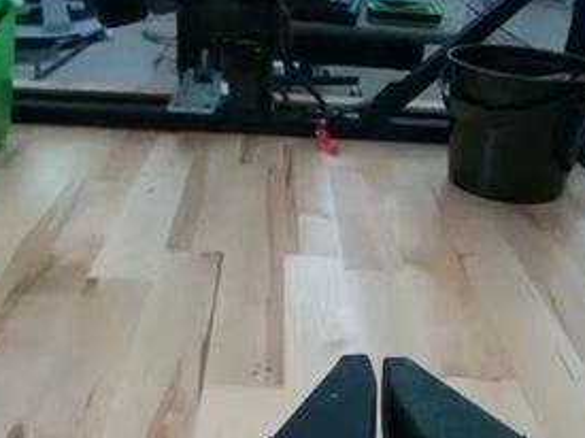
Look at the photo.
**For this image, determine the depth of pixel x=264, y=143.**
around 28.6 in

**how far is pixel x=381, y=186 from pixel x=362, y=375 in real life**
around 21.5 in

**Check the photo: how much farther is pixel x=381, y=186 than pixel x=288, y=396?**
around 11.1 in

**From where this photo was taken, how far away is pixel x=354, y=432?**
around 3.0 in

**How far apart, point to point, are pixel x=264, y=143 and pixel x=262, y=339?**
around 14.0 in

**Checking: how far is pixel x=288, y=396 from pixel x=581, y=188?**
around 17.6 in

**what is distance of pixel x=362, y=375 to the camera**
around 3.8 in

